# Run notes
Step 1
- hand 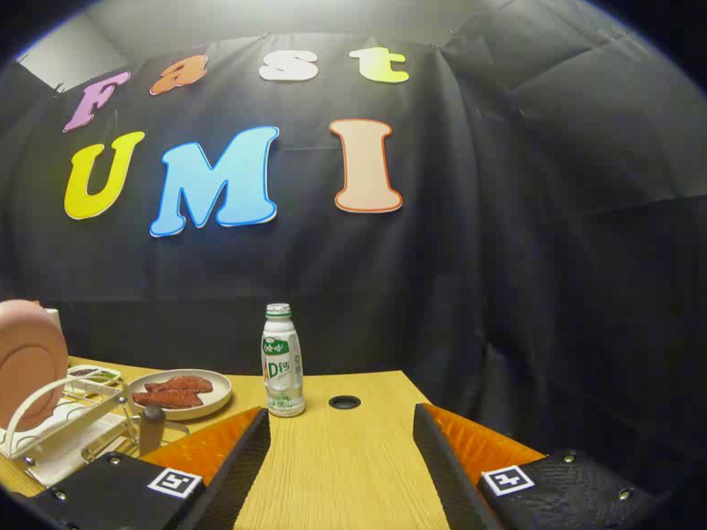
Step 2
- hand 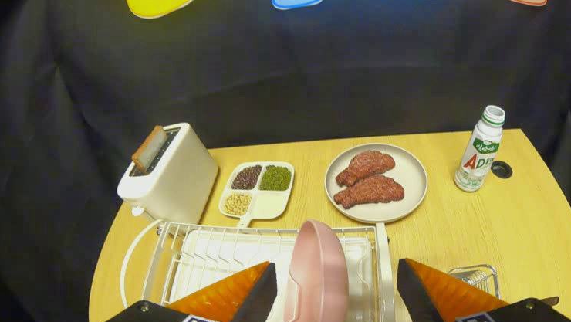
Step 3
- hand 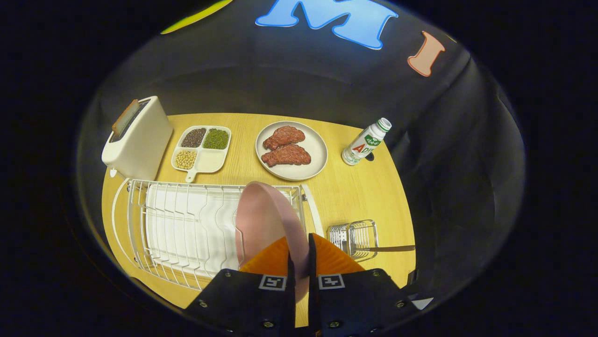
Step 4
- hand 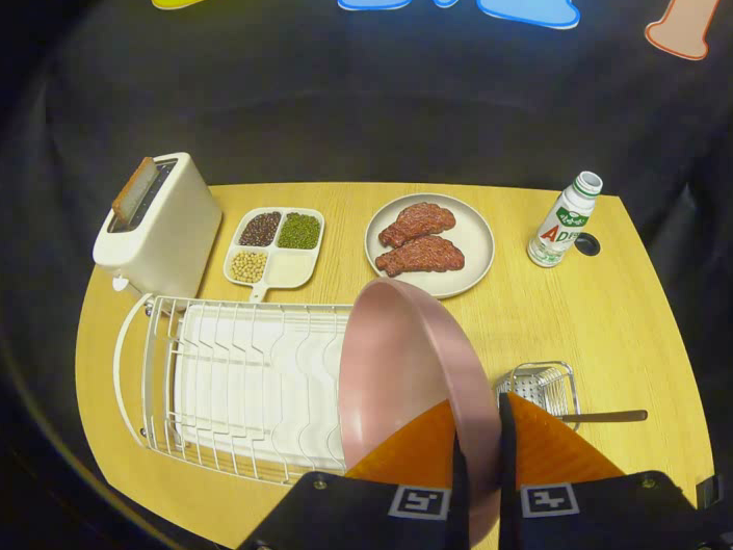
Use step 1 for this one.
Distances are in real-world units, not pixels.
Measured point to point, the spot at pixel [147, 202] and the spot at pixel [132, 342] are 40.6 centimeters apart.
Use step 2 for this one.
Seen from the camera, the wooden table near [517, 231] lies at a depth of 29.0 centimeters.
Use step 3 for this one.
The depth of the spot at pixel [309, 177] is 37.9 centimeters.
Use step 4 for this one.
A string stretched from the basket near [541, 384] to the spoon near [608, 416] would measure 12.5 centimeters.
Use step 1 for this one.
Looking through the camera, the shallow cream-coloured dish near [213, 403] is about 36.4 centimeters away.
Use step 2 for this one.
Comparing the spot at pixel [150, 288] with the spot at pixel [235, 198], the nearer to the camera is the spot at pixel [150, 288].
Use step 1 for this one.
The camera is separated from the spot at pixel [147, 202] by 60.5 centimeters.
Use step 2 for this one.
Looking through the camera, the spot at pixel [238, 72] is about 54.4 centimeters away.
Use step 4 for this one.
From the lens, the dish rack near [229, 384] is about 42.6 centimeters away.
